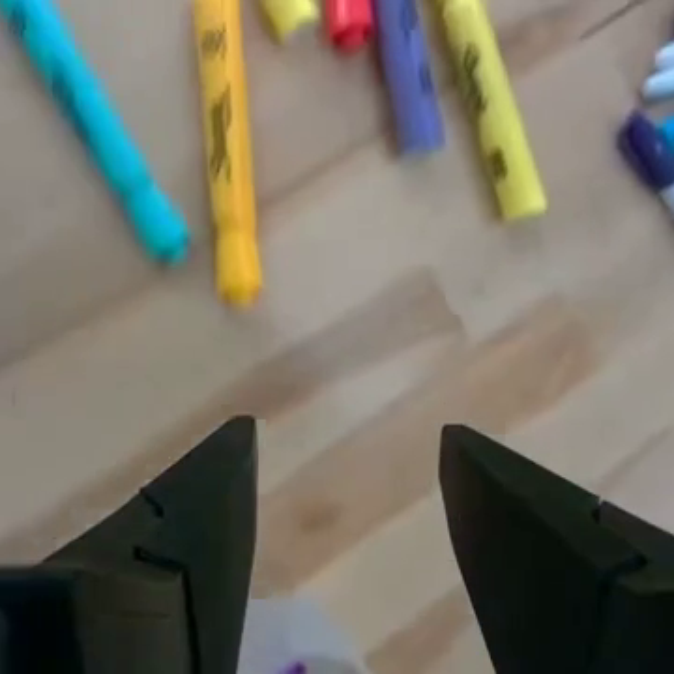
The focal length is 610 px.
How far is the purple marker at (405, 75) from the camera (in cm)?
24.1
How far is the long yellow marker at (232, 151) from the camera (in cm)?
23.4
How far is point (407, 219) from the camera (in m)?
0.256
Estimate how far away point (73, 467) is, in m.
0.236
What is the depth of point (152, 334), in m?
0.239
